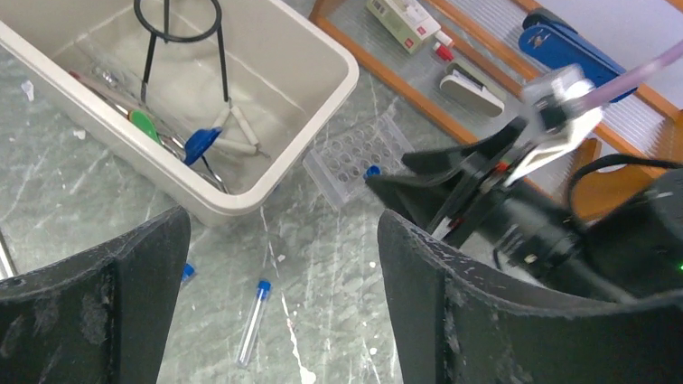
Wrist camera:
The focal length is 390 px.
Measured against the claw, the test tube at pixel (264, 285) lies left.
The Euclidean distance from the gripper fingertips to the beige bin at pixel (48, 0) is 360 millimetres.
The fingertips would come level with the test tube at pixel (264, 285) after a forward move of 83 millimetres.
